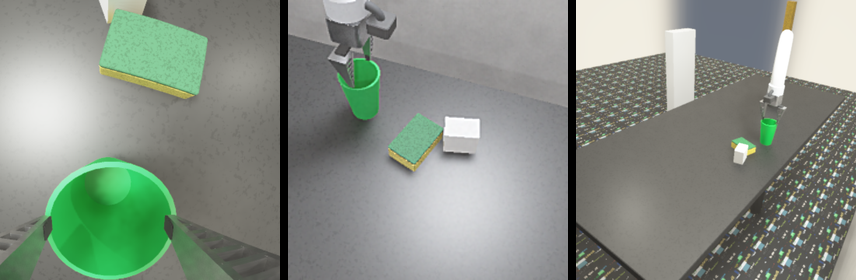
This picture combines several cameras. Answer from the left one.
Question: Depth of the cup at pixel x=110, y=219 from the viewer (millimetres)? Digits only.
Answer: 195

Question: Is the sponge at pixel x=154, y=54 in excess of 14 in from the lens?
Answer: no

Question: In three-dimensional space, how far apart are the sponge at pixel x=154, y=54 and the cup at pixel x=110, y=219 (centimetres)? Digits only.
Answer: 16.0

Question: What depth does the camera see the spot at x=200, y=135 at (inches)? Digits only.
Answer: 9.6

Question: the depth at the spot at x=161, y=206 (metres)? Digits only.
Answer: 0.141

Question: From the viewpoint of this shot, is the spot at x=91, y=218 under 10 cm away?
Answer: no

